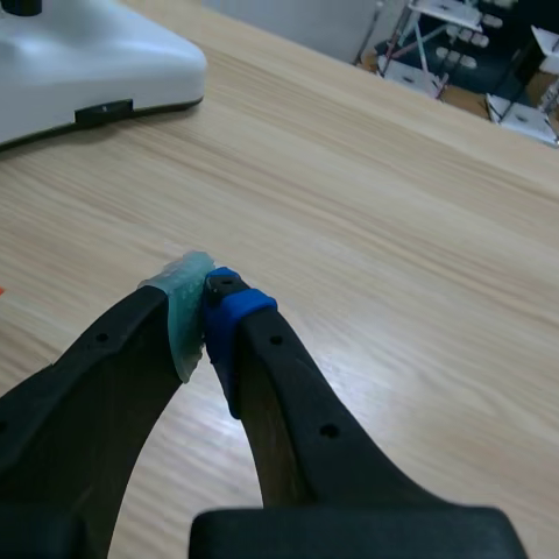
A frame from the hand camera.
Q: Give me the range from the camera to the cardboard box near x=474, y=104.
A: About 104.5 centimeters from the camera.
